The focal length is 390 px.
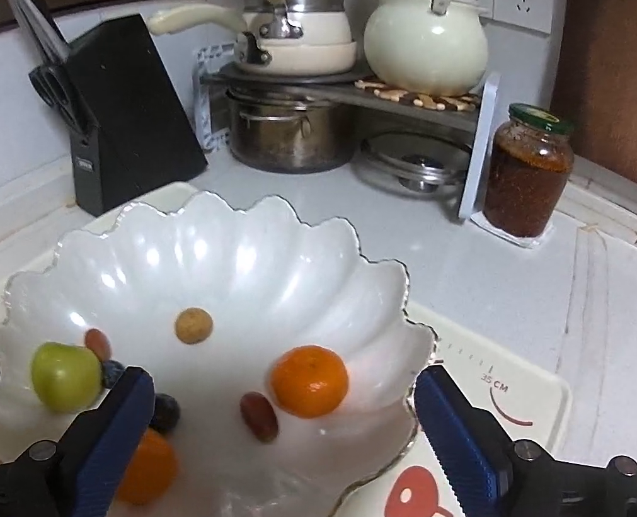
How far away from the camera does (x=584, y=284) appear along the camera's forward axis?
1.213ft

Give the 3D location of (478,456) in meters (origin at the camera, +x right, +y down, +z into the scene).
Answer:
(0.037, 0.044, 0.073)

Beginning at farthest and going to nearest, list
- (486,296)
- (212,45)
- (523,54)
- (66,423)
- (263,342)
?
(212,45) > (523,54) > (486,296) > (263,342) > (66,423)

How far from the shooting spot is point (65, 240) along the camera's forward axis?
0.865 feet

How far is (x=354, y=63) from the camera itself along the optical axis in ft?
1.606

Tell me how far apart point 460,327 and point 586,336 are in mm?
142

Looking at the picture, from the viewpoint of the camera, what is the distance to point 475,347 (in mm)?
295

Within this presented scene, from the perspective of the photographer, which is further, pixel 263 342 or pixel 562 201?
pixel 562 201

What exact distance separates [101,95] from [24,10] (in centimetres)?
13.2

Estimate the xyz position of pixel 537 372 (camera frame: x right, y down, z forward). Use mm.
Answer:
(181, 91, 272)

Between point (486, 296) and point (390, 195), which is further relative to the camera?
point (390, 195)

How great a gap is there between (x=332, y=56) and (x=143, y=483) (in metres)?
0.491

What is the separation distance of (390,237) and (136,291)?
0.266m

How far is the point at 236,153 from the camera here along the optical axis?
21.69 inches

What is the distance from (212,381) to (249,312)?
70mm

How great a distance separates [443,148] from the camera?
20.64 inches

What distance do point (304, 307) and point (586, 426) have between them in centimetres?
25.2

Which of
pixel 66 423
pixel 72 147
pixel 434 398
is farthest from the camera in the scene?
pixel 72 147

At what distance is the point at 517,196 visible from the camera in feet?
1.322

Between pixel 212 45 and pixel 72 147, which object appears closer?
pixel 72 147

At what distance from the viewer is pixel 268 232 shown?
317mm

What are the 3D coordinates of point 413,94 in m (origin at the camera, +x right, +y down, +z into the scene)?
(0.115, -0.192, 0.421)

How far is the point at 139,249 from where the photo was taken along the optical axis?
299 mm
